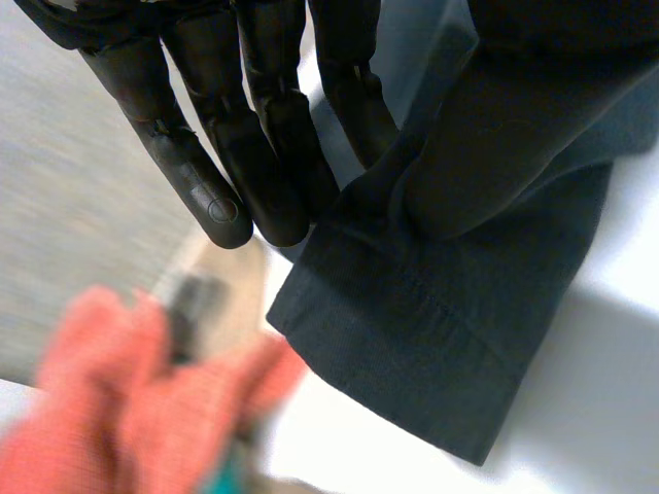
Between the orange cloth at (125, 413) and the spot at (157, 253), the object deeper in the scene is the spot at (157, 253).
